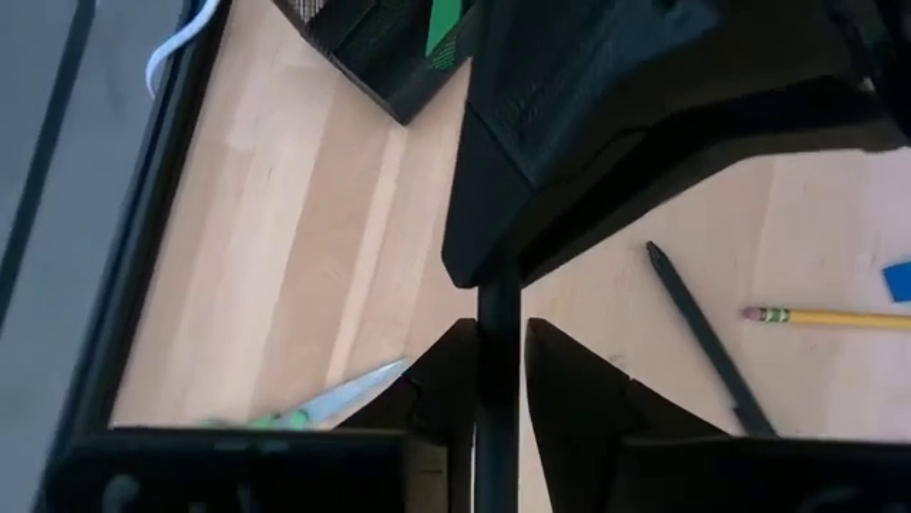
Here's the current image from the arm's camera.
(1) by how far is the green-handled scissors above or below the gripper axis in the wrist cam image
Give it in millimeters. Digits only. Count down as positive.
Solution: 125
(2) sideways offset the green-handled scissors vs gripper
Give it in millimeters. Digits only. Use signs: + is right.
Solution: -86
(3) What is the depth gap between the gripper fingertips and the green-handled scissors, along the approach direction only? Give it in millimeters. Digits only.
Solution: 146
